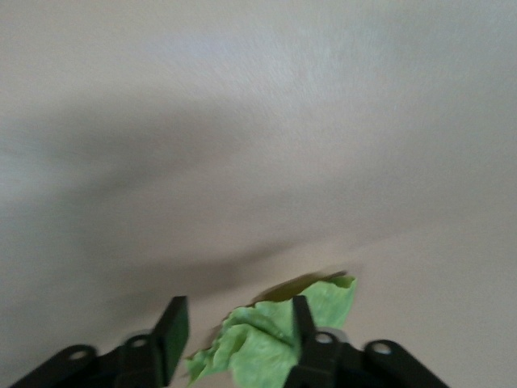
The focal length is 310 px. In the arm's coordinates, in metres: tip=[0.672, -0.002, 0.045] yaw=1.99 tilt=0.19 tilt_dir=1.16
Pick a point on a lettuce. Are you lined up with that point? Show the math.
Lettuce: pixel (266, 343)
Spot straight below the gripper: (233, 262)
Gap right in the image ≈ 0.023 m
Gap up in the image ≈ -0.065 m
Image right, in the arm's axes = (cos(yaw), sin(yaw)) = (cos(1.99), sin(1.99)) = (-0.407, 0.913)
Image up, in the arm's axes = (-sin(yaw), cos(yaw)) = (-0.913, -0.407)
Move = gap right * image right + gap up * image up = 0.023 * (-0.407, 0.913) + (-0.065) * (-0.913, -0.407) = (0.050, 0.047) m
New position = tip + move = (0.672, -0.002) + (0.050, 0.047) = (0.722, 0.045) m
Distance to move = sqrt(0.050^2 + 0.047^2) = 0.069 m
Lined up (within 0.02 m)? 0.069 >= 0.02, so no
